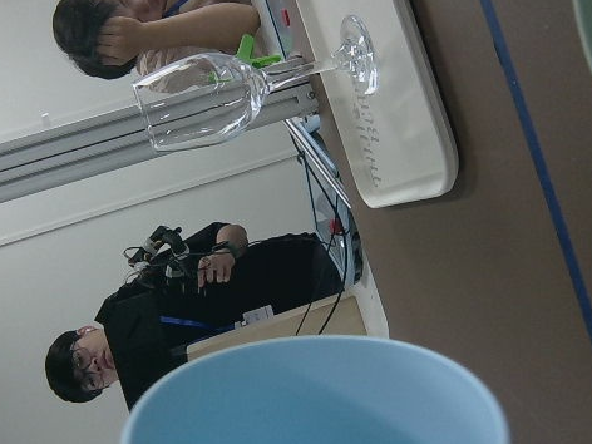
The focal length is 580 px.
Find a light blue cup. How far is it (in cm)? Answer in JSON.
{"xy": [354, 440], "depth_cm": 19.1}
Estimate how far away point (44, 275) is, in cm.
250.4
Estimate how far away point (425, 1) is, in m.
0.374
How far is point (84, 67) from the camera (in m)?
1.309
